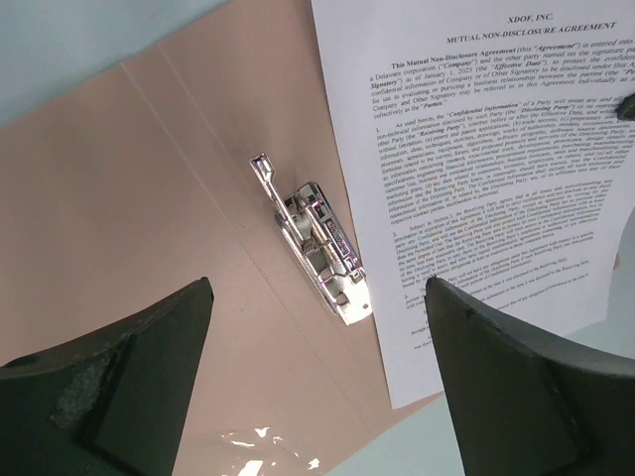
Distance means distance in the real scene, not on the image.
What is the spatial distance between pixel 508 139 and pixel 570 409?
238 mm

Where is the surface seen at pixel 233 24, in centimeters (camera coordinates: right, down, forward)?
(-4.2, -10.9, 19.7)

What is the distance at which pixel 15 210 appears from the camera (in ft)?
0.64

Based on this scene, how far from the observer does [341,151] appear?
23.3 centimetres

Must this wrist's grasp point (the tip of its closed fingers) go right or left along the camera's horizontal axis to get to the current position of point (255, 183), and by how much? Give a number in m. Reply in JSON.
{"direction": "left", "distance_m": 0.033}

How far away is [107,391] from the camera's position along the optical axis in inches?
3.11

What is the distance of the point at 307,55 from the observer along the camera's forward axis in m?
0.21

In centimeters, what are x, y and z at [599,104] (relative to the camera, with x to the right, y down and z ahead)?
(20.5, -9.8, 27.8)

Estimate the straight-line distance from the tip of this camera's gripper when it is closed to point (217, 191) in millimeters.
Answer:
98

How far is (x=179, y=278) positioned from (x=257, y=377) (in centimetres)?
8.6

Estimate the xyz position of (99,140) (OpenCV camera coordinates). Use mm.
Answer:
(-108, -50, 196)

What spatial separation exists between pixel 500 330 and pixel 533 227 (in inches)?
9.11

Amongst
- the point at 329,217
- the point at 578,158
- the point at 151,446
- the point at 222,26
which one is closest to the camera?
the point at 151,446

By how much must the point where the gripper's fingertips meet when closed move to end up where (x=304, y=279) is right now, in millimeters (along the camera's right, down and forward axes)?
(-6, 7, 100)

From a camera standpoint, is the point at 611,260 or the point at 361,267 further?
the point at 611,260

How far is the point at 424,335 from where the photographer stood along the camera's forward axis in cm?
29.0

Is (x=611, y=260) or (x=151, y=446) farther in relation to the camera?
(x=611, y=260)

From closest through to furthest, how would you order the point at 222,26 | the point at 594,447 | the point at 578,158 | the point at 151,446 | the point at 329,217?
1. the point at 594,447
2. the point at 151,446
3. the point at 222,26
4. the point at 329,217
5. the point at 578,158

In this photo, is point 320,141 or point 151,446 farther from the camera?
point 320,141

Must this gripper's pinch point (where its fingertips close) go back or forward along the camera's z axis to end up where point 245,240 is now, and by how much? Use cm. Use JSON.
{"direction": "forward", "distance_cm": 8.2}

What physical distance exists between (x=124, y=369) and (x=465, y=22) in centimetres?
25.2

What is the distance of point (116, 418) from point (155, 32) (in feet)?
0.58

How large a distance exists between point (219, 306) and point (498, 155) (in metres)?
0.21

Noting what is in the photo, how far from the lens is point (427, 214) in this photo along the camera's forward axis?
0.26 metres

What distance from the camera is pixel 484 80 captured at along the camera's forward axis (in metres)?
0.25

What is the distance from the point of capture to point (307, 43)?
0.688 feet

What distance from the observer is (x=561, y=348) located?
82 mm
